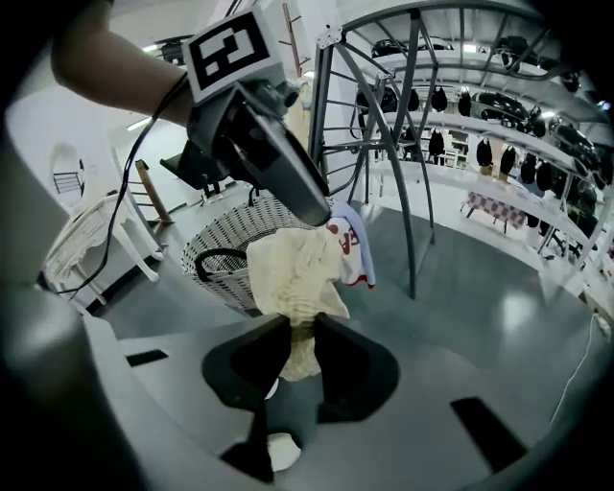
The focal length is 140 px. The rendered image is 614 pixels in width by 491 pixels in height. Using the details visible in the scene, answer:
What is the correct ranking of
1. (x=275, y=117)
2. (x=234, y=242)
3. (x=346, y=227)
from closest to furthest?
(x=275, y=117) < (x=346, y=227) < (x=234, y=242)

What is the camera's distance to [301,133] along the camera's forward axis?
842mm

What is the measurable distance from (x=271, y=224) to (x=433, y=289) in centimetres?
77.1

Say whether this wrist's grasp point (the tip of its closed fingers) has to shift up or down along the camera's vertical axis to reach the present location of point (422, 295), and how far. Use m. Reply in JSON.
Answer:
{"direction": "down", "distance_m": 0.179}

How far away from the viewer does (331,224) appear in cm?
26.9

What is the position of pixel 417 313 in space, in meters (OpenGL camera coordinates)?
(0.440, -0.284, -0.463)

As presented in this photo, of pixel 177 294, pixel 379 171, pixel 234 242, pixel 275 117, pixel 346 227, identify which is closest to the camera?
pixel 275 117

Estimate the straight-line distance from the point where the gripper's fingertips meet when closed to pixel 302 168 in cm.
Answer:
11.3

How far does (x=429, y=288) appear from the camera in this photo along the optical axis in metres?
0.527

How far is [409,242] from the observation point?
417mm

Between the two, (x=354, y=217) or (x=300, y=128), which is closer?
(x=354, y=217)

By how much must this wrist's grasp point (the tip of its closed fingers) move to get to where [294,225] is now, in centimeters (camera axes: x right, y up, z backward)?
(-4.5, 11.7, -44.9)

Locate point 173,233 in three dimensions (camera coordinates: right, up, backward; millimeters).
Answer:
(-1987, 129, -1691)

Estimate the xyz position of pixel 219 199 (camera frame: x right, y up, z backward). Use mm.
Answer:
(-1782, 855, -2608)

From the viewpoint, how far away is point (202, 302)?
704 mm

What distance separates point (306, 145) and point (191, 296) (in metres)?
1.262

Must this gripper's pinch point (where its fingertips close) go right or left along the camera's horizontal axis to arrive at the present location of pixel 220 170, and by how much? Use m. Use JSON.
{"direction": "left", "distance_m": 0.076}

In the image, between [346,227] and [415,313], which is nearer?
[346,227]

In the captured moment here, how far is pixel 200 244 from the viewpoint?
39.4 centimetres

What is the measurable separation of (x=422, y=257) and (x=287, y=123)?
1173mm

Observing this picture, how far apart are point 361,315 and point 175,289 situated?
1.213 meters

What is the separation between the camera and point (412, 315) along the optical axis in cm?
46.2

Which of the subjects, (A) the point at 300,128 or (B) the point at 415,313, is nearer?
(B) the point at 415,313

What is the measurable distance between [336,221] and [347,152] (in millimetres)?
1073

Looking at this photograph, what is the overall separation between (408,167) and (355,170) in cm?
60.8

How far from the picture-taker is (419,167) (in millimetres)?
988

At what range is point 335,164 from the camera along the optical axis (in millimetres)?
1203
